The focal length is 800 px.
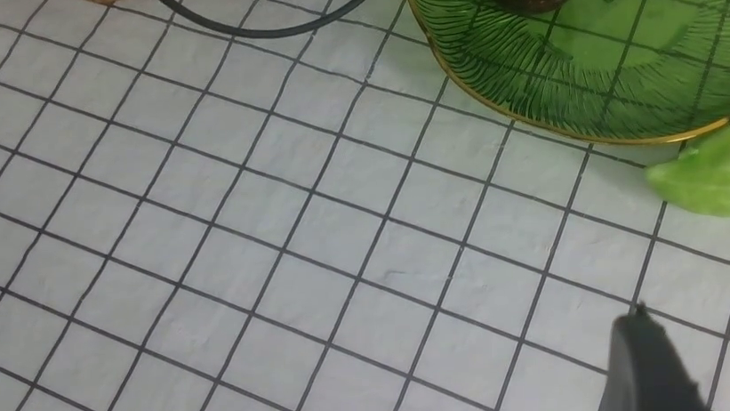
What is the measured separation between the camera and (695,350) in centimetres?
40.8

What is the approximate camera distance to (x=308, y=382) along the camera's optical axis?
434mm

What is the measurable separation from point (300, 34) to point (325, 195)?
11.9cm

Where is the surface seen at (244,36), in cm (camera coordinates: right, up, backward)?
(-8.0, 11.1, -53.2)

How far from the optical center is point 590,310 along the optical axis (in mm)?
425

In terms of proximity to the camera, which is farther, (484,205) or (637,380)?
(484,205)

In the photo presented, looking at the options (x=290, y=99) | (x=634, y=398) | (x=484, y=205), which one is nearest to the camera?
(x=634, y=398)

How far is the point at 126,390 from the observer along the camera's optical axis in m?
0.448

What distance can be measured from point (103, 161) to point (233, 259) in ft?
0.368

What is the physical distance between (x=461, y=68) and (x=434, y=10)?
5.0 cm

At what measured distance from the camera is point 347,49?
51.7 centimetres

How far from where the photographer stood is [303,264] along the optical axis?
0.462 m

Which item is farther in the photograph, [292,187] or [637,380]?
[292,187]

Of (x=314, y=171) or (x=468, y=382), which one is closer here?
(x=468, y=382)

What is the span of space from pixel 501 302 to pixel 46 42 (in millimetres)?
354

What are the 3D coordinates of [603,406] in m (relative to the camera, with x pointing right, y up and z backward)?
(0.120, -0.101, -0.405)

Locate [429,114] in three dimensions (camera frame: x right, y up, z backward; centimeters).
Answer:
(4.0, 5.6, -48.8)

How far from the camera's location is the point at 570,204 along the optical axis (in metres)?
0.451

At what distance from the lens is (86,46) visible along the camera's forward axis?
550 millimetres

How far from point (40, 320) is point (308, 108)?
198 mm

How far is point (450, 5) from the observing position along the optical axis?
511 mm

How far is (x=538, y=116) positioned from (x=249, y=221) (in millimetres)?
181

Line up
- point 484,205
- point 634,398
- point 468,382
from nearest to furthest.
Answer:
point 634,398 < point 468,382 < point 484,205
